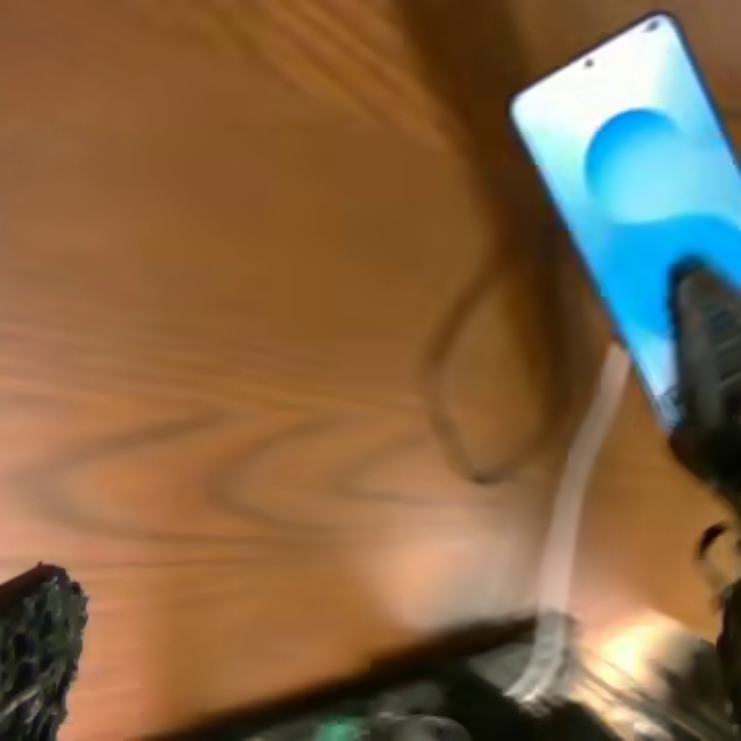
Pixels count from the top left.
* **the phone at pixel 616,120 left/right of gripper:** Right.
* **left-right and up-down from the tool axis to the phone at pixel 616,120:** Right by 86 mm, up by 44 mm.
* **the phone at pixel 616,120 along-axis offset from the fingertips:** 224 mm.
